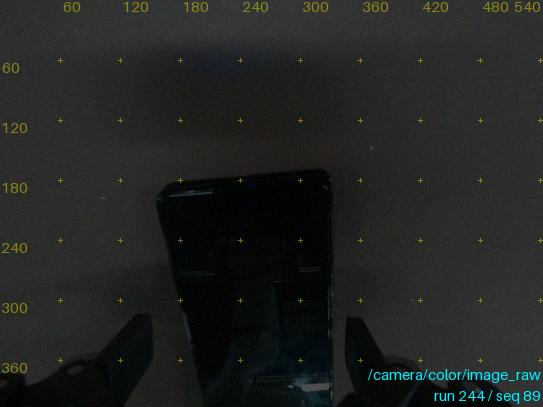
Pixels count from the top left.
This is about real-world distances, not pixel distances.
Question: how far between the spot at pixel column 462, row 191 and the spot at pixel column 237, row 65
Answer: 0.113 meters

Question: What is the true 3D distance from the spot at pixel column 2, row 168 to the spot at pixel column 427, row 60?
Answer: 0.173 meters

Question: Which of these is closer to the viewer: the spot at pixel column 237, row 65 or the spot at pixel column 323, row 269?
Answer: the spot at pixel column 237, row 65

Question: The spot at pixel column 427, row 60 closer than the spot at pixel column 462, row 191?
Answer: yes

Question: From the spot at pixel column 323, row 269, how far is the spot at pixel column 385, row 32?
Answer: 0.097 meters

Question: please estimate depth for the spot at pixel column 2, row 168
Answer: 0.131 meters

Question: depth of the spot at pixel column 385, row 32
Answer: 0.120 meters

